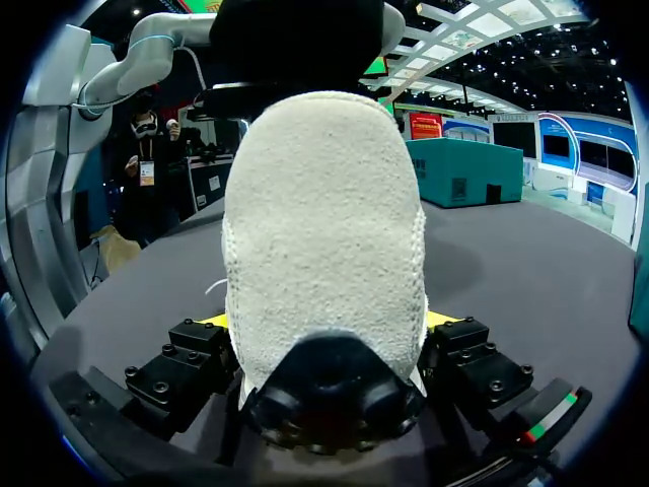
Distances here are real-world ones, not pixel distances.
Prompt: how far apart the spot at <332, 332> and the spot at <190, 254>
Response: A straight line from the spot at <332, 332> to the spot at <190, 254> would be 0.309m long.

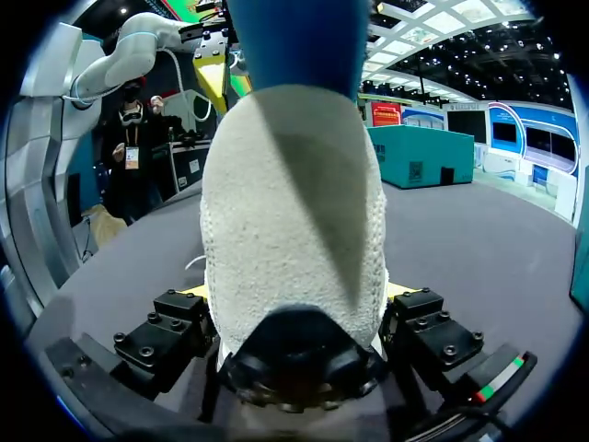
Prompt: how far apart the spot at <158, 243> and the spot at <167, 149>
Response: A straight line from the spot at <158, 243> to the spot at <167, 149> would be 1.921m long.

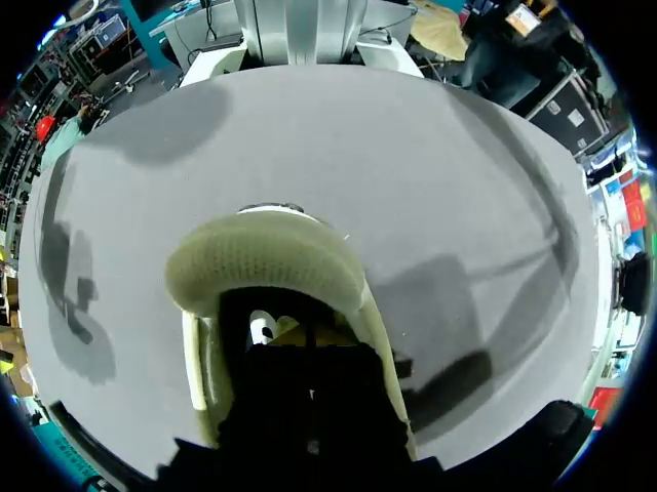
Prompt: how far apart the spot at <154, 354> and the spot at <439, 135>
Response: A straight line from the spot at <154, 354> to the spot at <439, 135> would be 0.360m long.

